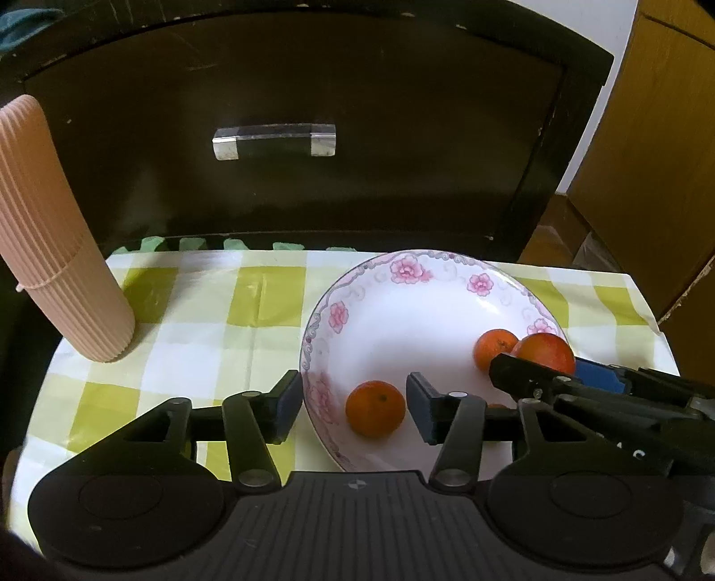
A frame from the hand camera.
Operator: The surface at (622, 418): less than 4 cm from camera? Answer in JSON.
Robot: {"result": false}
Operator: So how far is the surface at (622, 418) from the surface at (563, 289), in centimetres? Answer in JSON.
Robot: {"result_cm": 22.5}
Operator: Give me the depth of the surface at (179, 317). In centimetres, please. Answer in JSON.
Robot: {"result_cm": 23.1}
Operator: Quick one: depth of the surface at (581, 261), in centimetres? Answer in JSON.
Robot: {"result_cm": 73.7}
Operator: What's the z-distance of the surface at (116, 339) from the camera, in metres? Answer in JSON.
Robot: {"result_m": 0.192}
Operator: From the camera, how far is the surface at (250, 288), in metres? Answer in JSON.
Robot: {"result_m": 0.253}
